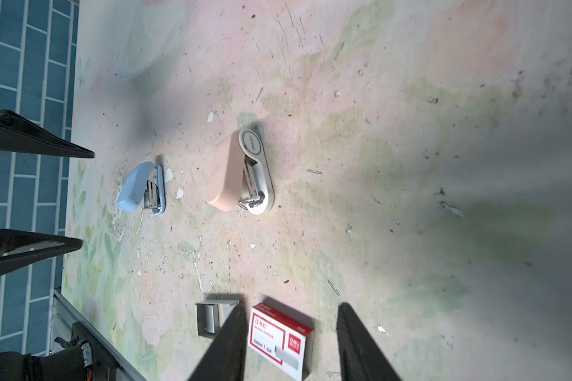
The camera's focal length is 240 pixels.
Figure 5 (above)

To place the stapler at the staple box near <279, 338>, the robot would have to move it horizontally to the right in the image.
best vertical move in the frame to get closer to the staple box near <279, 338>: down
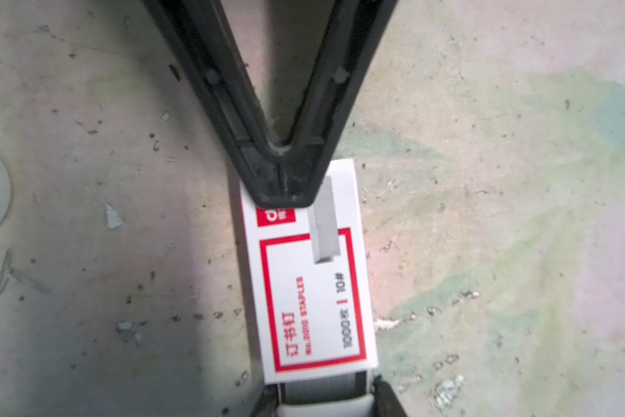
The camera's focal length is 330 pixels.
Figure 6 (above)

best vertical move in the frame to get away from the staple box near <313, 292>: down
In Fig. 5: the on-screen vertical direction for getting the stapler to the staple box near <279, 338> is down
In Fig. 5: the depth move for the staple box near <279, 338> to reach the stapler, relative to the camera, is farther
